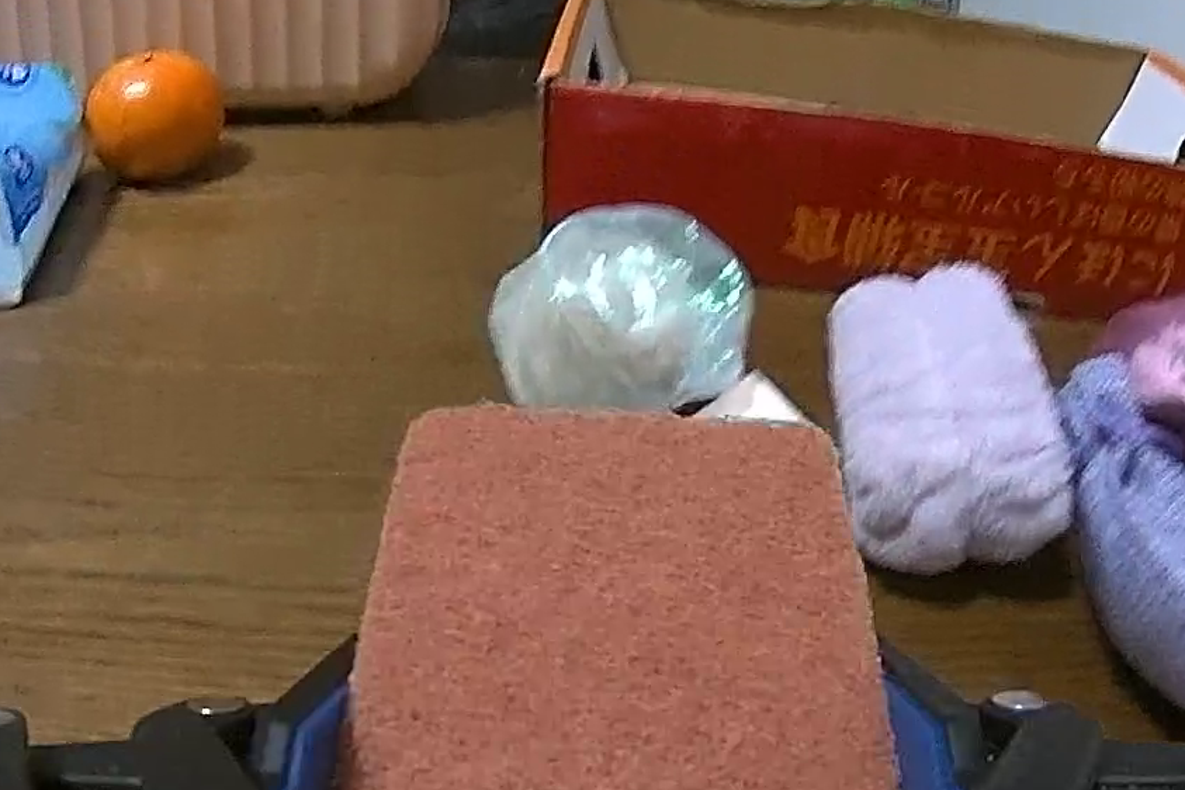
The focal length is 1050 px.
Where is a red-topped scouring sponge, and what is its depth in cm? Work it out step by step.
Pixel: (623, 669)
Edges: (346, 676), (929, 707)
Apparent size = √((929 - 346)² + (707 - 676)²) = 584 px
True size ≈ 7.1 cm
Distance from the camera = focal length · true size / apparent size = 1050 · 7.1 / 584 = 12.8 cm
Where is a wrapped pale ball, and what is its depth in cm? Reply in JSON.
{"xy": [623, 311], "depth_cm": 25.0}
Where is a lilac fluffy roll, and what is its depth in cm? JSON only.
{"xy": [946, 423], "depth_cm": 23.3}
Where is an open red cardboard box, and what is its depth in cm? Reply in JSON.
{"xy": [911, 219], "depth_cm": 36.1}
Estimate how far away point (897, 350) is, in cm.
25.2
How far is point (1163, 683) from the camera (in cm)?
20.4
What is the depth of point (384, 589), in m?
0.14
